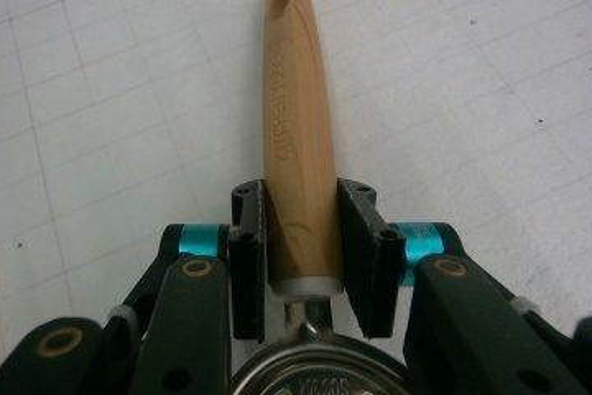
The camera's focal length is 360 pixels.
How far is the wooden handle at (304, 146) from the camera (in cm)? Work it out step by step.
Actual size ~ 1.8 cm
Endpoints: (263, 148), (330, 145)
Apparent size = sqrt((330 - 263)**2 + (148 - 145)**2) = 67 px
Depth = focal length * actual size / apparent size = 360 * 1.8 / 67 = 9.7 cm
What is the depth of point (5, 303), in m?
0.113
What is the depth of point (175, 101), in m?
0.133
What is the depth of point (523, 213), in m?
0.112
